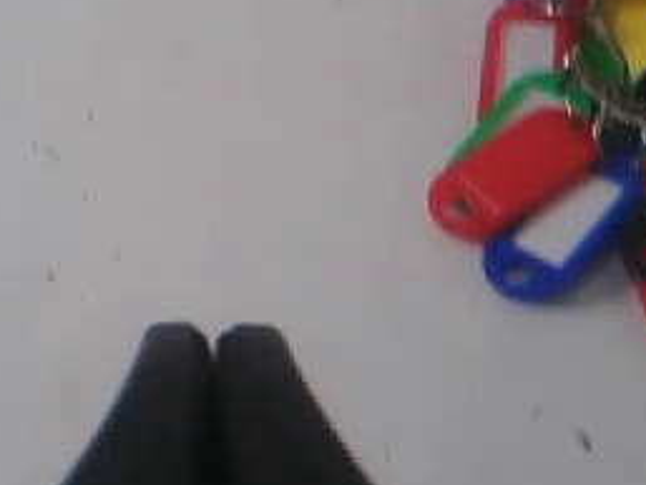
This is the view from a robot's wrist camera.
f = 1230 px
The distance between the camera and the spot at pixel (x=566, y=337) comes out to 0.292 meters.
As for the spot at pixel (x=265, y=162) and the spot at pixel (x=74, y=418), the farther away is the spot at pixel (x=265, y=162).
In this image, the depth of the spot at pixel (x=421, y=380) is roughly 0.283 meters.
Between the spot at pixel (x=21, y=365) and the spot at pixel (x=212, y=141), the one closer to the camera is the spot at pixel (x=21, y=365).
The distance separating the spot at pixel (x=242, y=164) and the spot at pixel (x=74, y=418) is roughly 0.084 meters.
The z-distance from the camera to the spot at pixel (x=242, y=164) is 0.323 meters.
